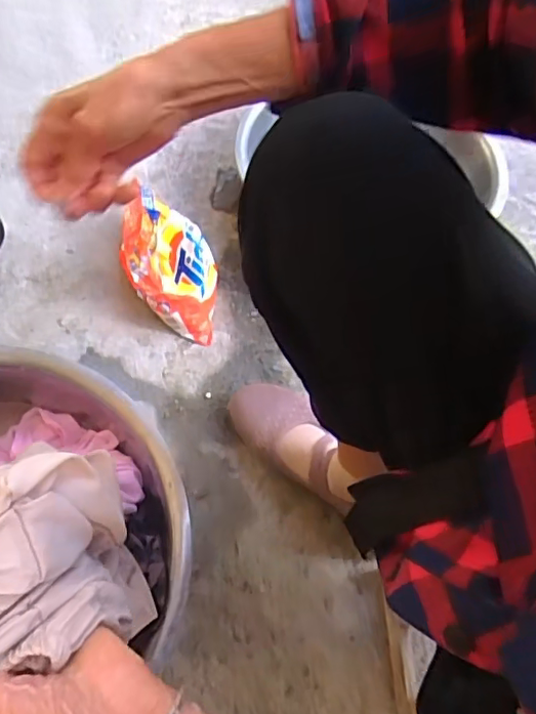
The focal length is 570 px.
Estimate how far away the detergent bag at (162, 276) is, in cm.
76.2
